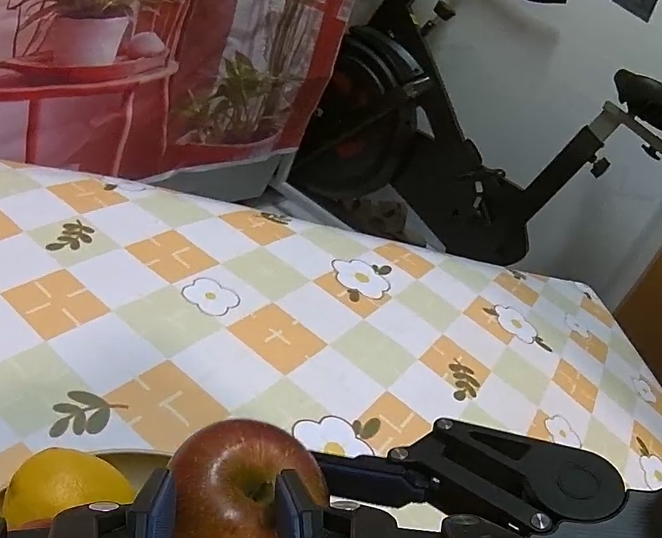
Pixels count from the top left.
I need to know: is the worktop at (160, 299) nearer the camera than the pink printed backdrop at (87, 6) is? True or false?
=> True
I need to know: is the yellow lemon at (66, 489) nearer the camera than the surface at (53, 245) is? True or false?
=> True
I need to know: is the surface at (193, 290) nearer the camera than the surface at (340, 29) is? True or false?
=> True
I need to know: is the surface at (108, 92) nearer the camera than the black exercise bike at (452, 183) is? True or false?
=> True
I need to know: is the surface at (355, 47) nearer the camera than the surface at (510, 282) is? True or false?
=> False
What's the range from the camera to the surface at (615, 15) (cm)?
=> Approximately 124.4 cm.
